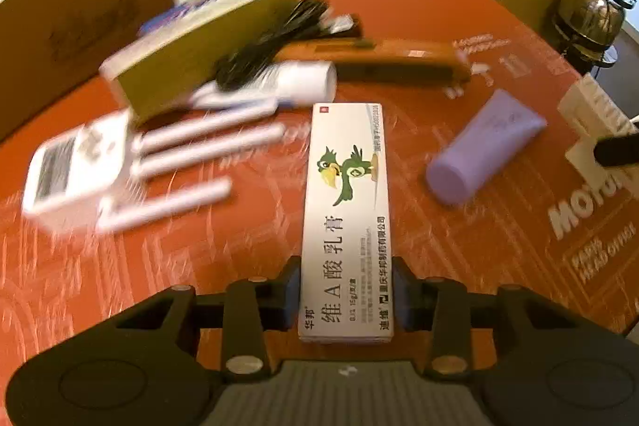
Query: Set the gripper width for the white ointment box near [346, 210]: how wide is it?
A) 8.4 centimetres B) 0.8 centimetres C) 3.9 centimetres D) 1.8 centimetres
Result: C
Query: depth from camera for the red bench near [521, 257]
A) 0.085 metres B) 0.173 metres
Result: B
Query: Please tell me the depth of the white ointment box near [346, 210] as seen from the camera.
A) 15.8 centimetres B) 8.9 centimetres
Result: A
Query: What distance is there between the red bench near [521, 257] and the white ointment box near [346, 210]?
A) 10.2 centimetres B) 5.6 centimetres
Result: A
